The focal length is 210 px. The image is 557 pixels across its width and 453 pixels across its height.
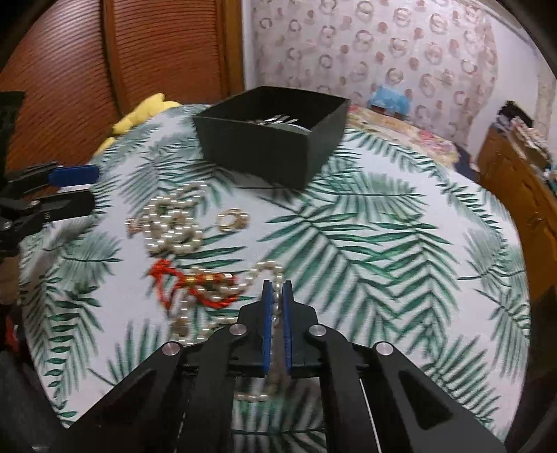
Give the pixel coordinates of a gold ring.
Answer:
(232,220)

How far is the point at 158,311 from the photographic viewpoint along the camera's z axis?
12.2cm

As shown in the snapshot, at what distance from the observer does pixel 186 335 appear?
113 mm

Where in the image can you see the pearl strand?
(277,300)

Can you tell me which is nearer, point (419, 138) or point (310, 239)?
point (310, 239)

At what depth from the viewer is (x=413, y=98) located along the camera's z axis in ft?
4.29

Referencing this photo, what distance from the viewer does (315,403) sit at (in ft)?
0.29

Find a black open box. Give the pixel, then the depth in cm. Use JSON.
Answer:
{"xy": [275, 136], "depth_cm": 15.4}

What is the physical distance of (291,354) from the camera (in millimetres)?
70

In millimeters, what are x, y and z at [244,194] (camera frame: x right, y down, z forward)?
(-30, -36, 188)

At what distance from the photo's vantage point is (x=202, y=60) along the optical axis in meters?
0.86

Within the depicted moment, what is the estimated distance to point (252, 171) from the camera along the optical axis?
0.20 meters

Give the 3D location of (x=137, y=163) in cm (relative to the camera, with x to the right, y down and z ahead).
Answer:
(-19.5, -10.0, 24.1)

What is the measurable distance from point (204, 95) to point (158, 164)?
3.700 ft

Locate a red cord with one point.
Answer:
[218,304]

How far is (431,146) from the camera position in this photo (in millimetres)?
888

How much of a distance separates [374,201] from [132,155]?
335mm

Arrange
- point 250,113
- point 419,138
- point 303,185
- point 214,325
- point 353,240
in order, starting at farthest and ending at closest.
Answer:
point 419,138
point 250,113
point 303,185
point 353,240
point 214,325

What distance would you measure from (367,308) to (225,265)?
9.9cm

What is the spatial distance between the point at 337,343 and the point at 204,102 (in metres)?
1.38

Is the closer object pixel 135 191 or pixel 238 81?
pixel 135 191
